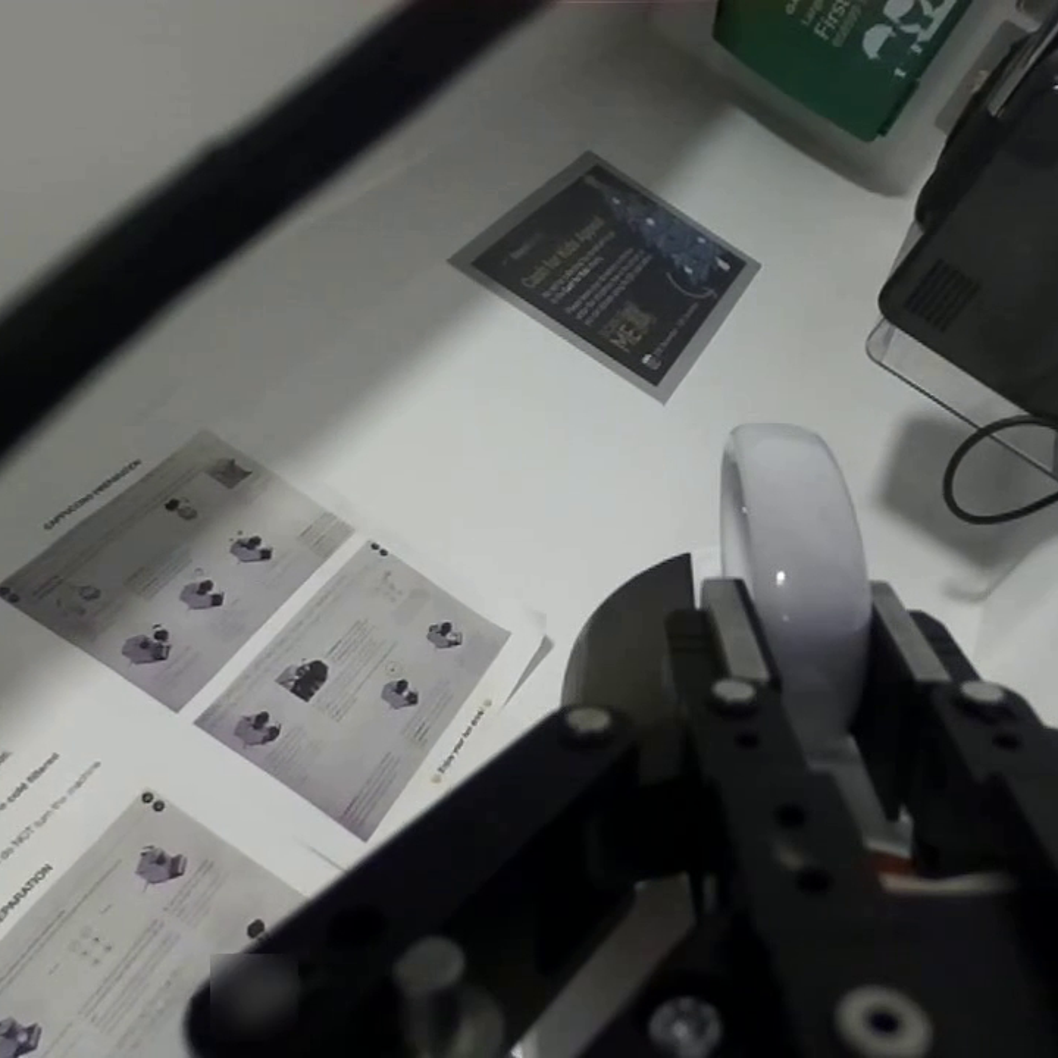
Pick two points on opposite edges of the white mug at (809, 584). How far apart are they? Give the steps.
Real span ≈ 2.0 cm
Opposite edges: (751, 595), (868, 574)
Span in pixels = √((868 − 751)² + (595 − 574)²) = 119 px
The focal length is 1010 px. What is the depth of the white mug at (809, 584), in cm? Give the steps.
Depth = focal length × real span ÷ span in pixels = 1010 × 2.0 ÷ 119 = 17.0 cm
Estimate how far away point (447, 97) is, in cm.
94.8
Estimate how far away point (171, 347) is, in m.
0.682
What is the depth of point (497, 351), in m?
0.819
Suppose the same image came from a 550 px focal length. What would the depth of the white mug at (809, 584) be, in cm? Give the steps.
Depth = focal length × real span ÷ span in pixels = 550 × 2.0 ÷ 119 = 9.2 cm
